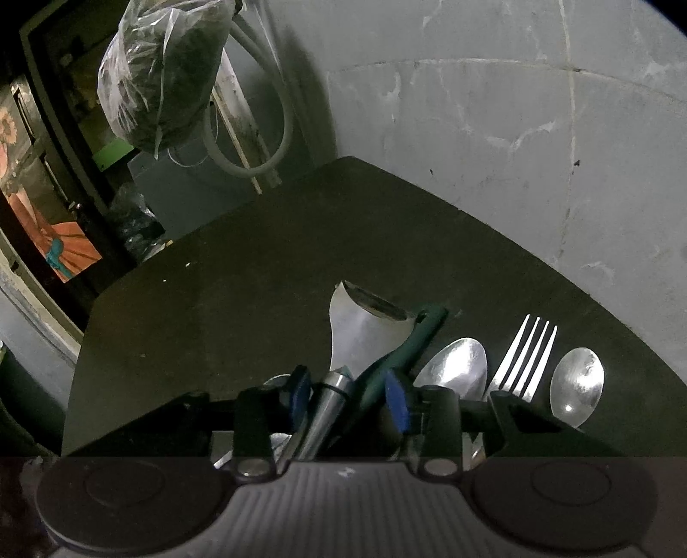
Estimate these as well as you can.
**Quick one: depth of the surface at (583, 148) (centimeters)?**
13cm

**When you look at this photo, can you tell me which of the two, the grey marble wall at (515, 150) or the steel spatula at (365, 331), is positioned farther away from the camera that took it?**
the grey marble wall

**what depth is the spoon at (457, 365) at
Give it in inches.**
6in

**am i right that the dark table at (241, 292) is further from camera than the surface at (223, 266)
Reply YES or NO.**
NO

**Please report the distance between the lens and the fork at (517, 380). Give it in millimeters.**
155mm

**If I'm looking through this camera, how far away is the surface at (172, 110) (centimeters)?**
33cm

